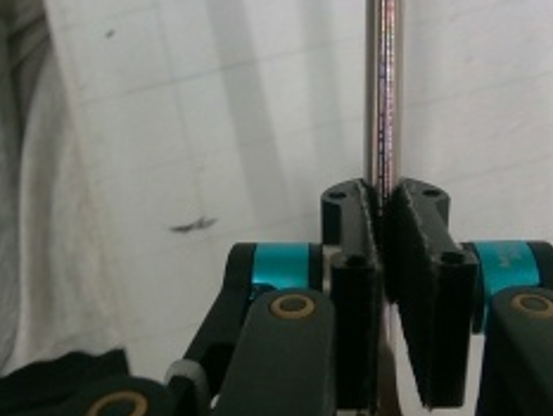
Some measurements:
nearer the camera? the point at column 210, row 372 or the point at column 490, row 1 point at column 210, row 372
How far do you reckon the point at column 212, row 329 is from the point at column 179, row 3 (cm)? 8.9
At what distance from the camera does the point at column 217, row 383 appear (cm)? 7.3
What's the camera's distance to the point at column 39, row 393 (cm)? 28.1
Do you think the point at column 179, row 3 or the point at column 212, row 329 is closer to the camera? point at column 212, row 329
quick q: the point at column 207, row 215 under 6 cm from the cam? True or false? false
